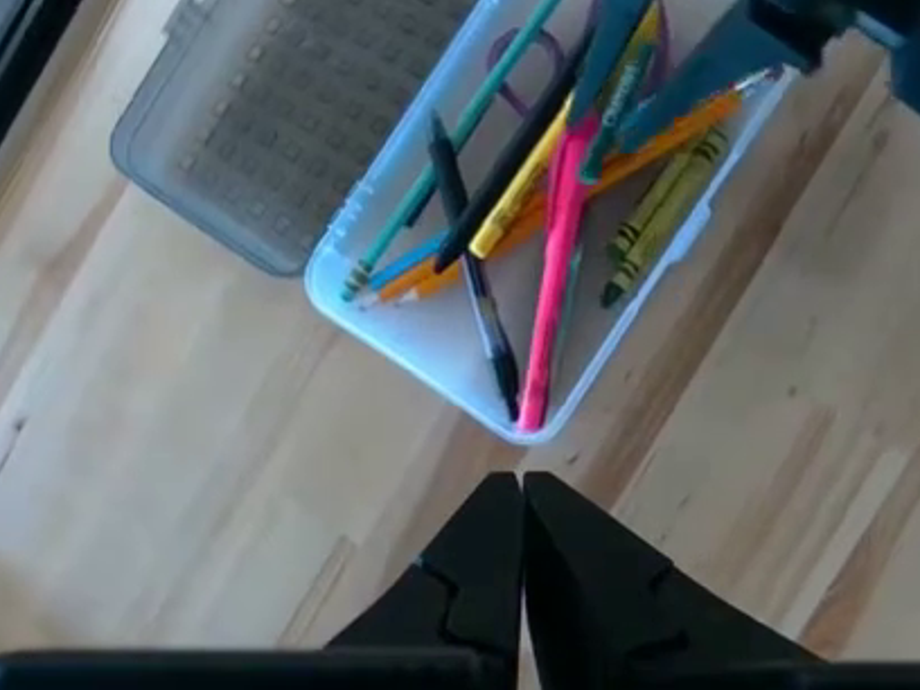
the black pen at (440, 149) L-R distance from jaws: left by 2.1 cm
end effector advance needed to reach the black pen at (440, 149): 24.6 cm
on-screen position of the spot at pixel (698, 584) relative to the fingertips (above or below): below
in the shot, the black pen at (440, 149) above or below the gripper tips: above
